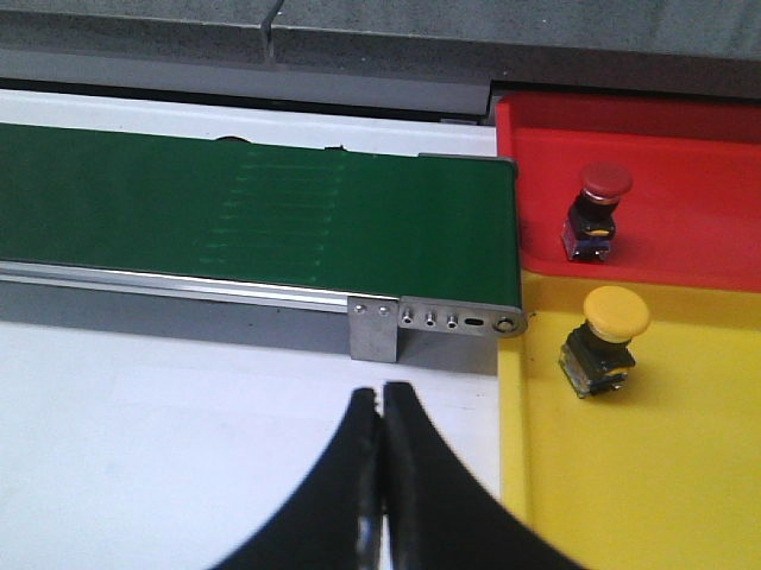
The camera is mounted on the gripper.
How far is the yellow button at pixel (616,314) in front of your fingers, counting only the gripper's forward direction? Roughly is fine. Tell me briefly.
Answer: Roughly 22 cm.
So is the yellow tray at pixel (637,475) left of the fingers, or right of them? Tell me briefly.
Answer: That's right.
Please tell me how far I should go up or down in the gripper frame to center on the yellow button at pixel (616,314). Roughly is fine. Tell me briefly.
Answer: It's 7 cm down in the gripper's frame.
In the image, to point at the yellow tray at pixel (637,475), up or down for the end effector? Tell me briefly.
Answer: The gripper should go down.
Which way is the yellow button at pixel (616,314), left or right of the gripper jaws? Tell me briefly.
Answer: Should be right.
